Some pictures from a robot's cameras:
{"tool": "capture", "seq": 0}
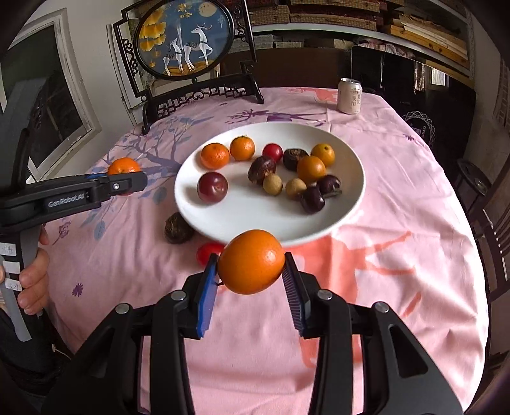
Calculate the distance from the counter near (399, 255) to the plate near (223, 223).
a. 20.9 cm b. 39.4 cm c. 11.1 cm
a

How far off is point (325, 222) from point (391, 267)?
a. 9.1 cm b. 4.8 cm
a

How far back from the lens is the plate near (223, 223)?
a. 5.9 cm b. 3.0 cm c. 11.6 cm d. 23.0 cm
d

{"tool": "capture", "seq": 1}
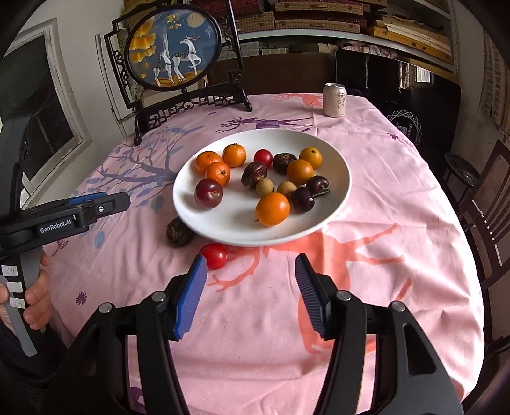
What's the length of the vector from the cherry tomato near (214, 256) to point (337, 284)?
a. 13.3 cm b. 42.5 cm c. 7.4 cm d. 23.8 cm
a

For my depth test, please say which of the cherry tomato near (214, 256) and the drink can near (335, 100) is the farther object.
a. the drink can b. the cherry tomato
a

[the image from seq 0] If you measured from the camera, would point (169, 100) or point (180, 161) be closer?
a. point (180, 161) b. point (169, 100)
a

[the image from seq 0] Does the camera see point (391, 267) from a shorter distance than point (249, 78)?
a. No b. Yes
b

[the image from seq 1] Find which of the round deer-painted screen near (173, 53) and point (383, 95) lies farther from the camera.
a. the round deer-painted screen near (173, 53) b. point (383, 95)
b

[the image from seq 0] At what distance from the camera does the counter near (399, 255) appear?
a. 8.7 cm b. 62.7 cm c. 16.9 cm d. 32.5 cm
c

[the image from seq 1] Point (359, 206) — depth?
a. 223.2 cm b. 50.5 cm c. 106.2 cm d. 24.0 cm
d

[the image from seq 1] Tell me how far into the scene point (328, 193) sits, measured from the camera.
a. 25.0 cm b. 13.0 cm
a

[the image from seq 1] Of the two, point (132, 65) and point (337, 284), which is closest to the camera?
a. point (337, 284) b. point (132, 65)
a

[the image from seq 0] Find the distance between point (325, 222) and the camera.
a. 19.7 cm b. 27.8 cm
a

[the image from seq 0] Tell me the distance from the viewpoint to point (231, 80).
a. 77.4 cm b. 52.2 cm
b

